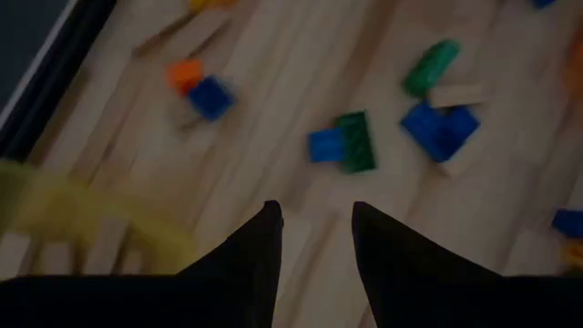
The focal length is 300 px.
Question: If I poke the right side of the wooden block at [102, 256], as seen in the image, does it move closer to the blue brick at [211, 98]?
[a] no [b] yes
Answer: [a] no

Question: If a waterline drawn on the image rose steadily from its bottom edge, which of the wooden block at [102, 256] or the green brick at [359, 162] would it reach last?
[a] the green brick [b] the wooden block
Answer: [a] the green brick

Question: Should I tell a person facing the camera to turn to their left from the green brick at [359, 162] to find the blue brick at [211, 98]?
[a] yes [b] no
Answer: [b] no

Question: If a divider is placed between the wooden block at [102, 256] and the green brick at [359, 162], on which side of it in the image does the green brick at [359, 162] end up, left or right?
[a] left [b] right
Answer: [b] right

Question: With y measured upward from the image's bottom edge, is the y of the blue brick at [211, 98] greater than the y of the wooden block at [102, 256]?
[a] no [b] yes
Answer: [b] yes

